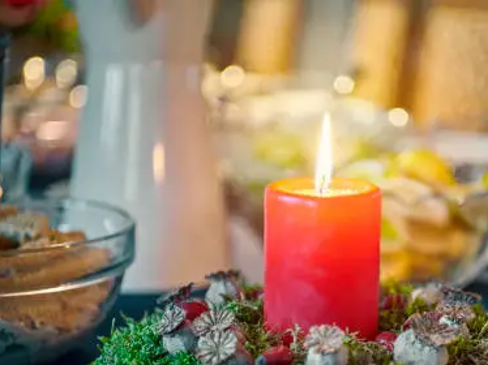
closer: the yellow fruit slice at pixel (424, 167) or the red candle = the red candle
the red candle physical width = 7.0 cm
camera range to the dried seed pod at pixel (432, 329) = 77.2 cm
